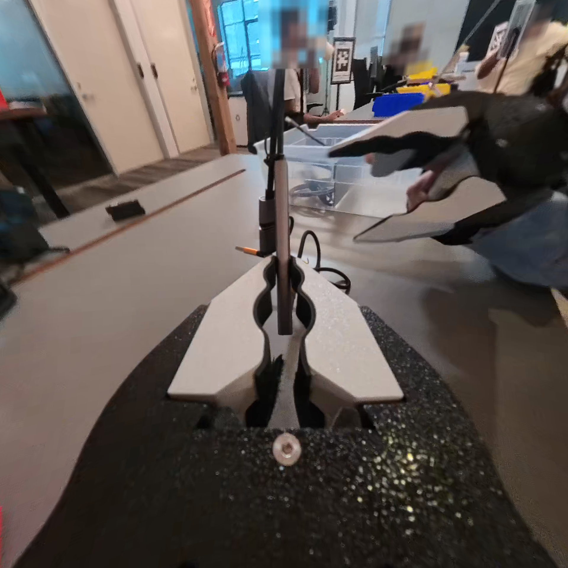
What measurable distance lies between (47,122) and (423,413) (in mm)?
4314

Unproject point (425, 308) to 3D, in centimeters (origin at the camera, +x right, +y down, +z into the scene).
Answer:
(14.0, 2.4, 23.5)

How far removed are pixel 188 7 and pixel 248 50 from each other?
1.080 metres

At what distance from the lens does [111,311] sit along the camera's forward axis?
26.4cm

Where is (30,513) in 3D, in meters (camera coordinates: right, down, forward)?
(-0.147, 0.133, 0.138)

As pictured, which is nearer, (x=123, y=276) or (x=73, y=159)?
(x=123, y=276)

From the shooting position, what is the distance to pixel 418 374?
69 mm

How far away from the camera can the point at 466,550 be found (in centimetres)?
3.8

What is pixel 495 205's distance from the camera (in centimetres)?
16.1

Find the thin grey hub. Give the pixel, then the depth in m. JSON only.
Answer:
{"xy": [282, 233], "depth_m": 0.139}

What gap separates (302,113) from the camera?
183.7 cm

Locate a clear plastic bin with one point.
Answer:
[322, 172]

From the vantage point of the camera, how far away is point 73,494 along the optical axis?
0.046m

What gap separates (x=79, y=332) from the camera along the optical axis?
243 millimetres

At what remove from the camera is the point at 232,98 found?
3996 mm

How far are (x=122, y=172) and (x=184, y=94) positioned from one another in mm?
1796

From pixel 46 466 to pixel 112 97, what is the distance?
4.572 meters

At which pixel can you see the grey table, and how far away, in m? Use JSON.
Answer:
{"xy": [153, 292], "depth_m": 0.284}

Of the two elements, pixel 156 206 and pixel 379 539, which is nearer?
pixel 379 539

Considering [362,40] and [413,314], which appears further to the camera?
[362,40]
